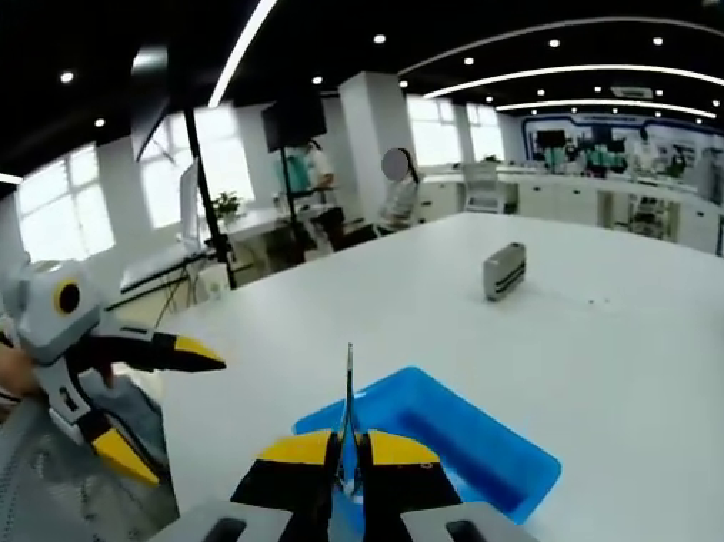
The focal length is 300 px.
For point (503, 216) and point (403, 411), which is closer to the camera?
point (403, 411)

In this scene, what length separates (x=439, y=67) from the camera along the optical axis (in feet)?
12.930

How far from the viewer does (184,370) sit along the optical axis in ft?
0.701

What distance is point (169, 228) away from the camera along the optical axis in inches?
140.43

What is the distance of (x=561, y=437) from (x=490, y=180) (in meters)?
2.956

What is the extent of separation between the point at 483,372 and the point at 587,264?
435 millimetres

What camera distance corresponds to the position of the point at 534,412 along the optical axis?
9.15 inches

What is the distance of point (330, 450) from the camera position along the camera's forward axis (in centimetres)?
8.3

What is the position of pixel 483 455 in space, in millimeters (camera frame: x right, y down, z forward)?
(95, 140, 186)

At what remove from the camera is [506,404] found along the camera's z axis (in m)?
0.255

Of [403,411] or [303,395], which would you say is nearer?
[403,411]

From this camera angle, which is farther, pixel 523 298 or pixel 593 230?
pixel 593 230

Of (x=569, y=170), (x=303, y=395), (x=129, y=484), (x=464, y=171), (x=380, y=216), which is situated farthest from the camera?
(x=569, y=170)

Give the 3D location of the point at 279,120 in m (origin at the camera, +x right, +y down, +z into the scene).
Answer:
(-0.516, -0.972, 1.712)

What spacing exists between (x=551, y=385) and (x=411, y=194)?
197.9 centimetres

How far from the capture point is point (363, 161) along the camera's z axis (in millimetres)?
4276

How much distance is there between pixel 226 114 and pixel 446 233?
4280 mm

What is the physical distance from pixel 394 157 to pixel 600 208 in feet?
5.964

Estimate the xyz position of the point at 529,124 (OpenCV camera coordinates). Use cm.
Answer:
(386.3, -339.7, 559.0)

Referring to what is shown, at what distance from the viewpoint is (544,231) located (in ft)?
2.573

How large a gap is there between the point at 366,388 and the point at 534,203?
2.743m

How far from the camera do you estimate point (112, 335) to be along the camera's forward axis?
7.14 inches

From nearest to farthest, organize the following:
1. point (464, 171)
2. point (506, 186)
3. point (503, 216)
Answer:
1. point (503, 216)
2. point (506, 186)
3. point (464, 171)
